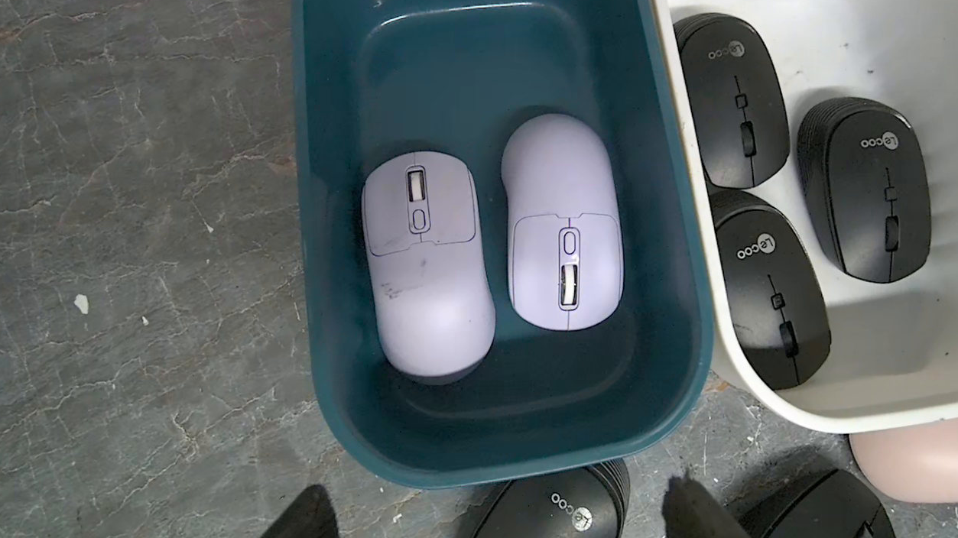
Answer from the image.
Query: To aim the TCP right at the teal bin at column 470, row 17, is that up or down in the image?
Result: Up
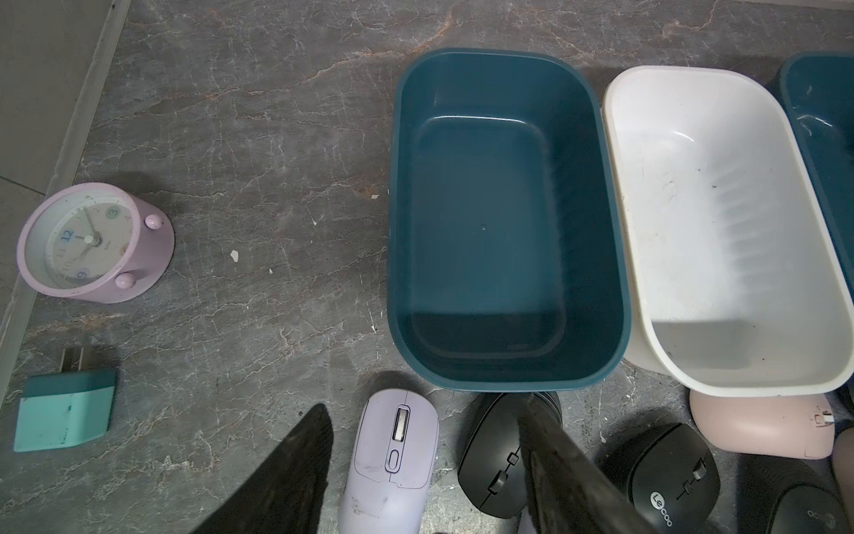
Query: To aim the TCP right at the black mouse at column 490, row 473, is that up or down in the image?
Result: Down
